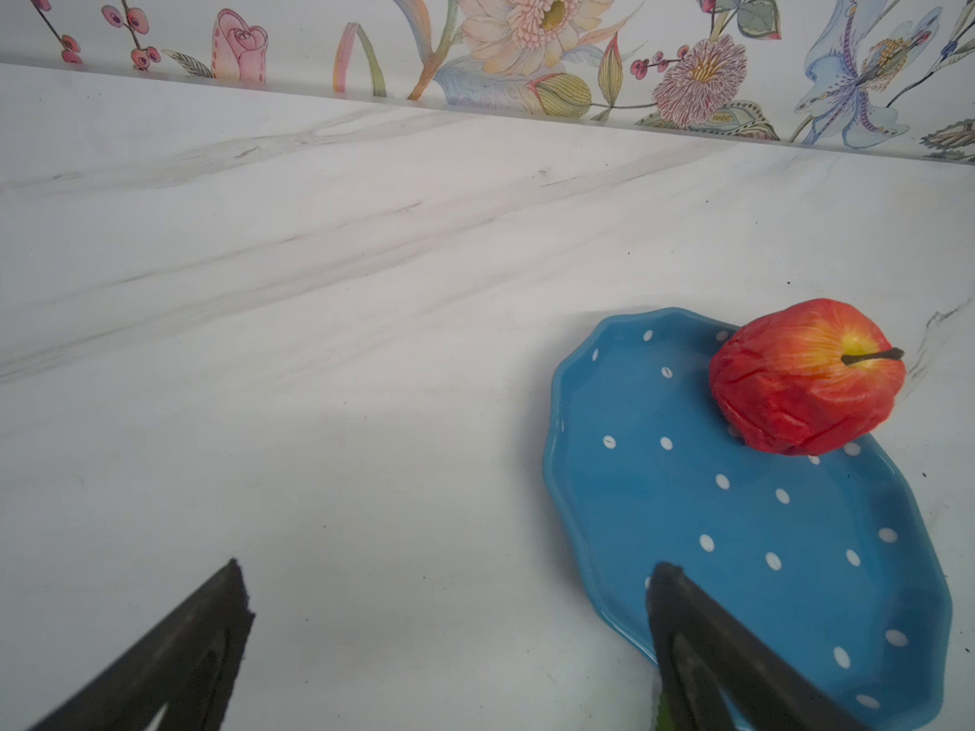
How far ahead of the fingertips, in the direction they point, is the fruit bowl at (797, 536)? 81 millimetres.
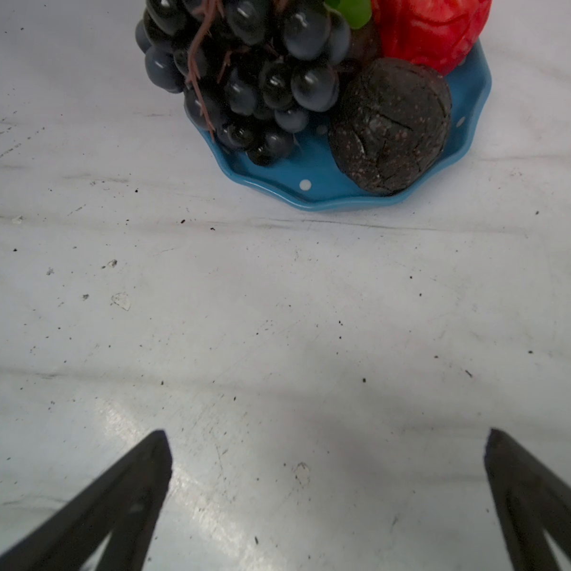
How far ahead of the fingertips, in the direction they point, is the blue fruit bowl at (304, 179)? 140 millimetres.
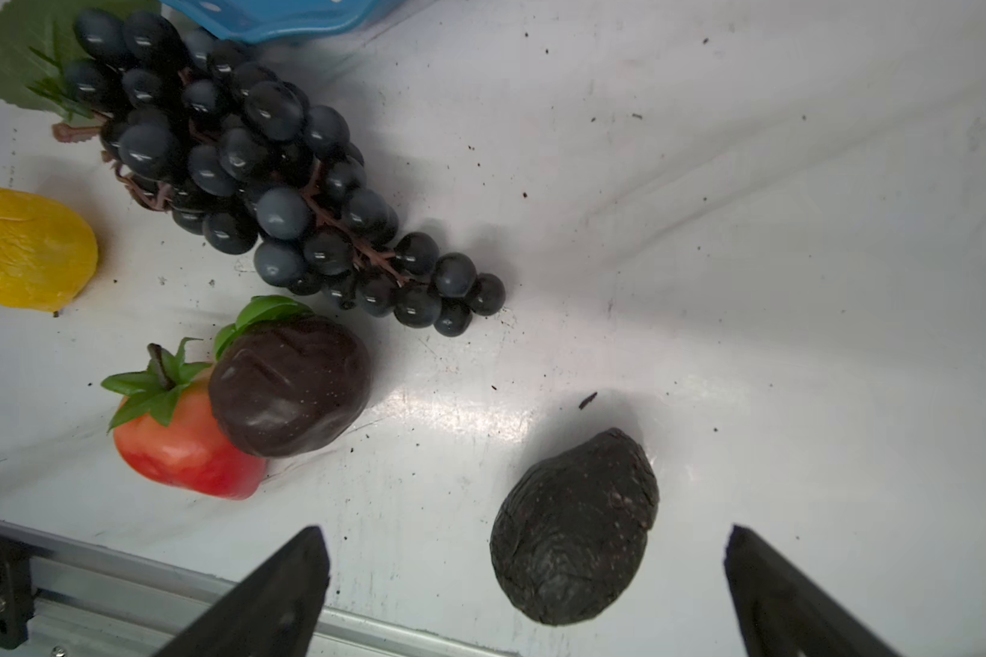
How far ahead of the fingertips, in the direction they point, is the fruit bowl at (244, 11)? 150 millimetres.
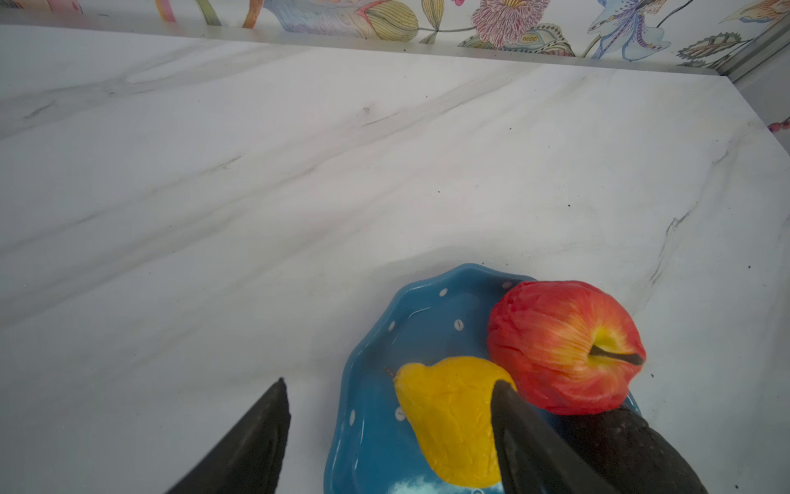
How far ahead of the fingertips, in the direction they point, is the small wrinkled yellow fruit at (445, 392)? 21 millimetres.
